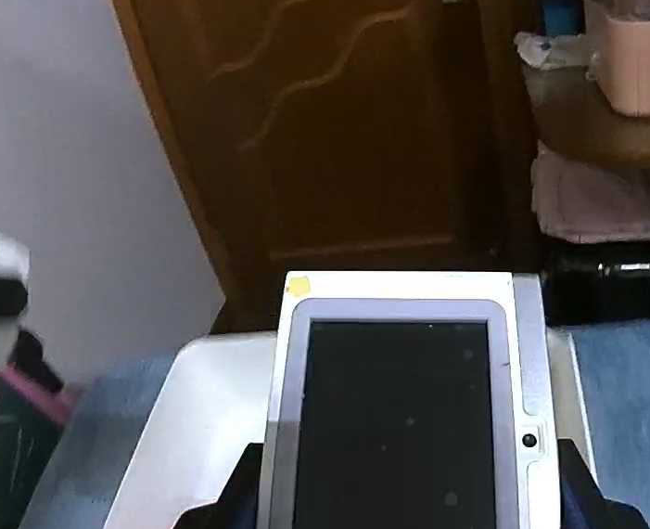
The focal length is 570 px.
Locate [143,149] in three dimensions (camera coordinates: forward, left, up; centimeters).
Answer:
(137.6, 46.2, 28.8)

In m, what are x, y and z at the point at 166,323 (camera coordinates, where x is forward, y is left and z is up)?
(1.431, 0.410, -0.145)

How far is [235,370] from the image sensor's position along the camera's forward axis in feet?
1.56

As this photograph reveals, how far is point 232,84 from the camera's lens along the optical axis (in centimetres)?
133.7

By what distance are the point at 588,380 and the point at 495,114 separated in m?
0.92

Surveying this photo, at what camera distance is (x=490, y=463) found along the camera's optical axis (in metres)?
0.10

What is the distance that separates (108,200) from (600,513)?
1299 mm

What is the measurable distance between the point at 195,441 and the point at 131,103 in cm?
109.2

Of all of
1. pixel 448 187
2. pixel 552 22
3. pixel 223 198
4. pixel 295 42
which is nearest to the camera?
pixel 552 22

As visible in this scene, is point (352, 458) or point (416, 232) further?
point (416, 232)

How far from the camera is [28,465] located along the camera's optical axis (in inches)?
24.57

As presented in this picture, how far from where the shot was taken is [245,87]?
133.5 cm

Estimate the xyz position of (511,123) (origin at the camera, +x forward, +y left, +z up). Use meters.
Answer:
(1.207, -0.408, 0.320)

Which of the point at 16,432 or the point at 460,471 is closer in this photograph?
the point at 460,471

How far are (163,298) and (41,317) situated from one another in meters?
0.43

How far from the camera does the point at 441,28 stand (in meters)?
1.14

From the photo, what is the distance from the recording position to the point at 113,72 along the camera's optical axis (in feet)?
4.14

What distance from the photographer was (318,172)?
1.43 m

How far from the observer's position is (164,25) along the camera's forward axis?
4.182 ft

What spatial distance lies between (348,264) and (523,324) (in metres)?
1.47

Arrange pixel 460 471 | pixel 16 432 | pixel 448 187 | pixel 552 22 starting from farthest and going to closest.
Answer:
1. pixel 448 187
2. pixel 552 22
3. pixel 16 432
4. pixel 460 471

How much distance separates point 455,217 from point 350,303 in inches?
53.08
